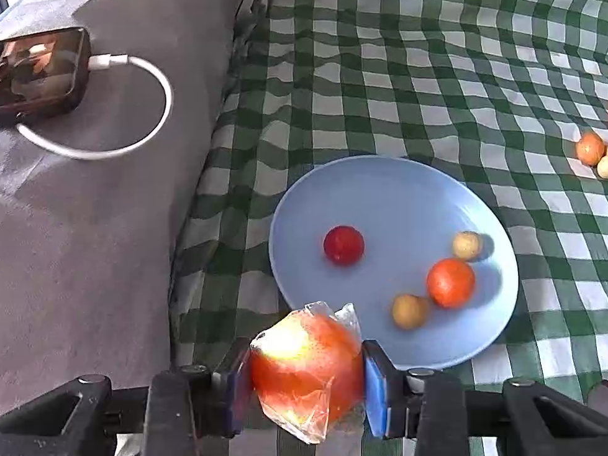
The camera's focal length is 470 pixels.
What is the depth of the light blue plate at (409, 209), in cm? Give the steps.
Physical size: about 20.1 cm
Edge pixels: (285, 194), (508, 319)
Size in the image = sqrt((508 - 285)^2 + (319 - 194)^2) = 256 px
Distance = focal length * physical size / size in the image = 470 * 20.1 / 256 = 36.9 cm
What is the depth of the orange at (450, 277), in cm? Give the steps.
Physical size: about 3.6 cm
Edge pixels: (449, 258), (452, 307)
Size in the image = sqrt((452 - 449)^2 + (307 - 258)^2) = 49 px
Distance = focal length * physical size / size in the image = 470 * 3.6 / 49 = 34.5 cm
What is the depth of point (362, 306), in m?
0.34
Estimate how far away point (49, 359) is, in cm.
17.8
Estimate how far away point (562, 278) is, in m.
0.37
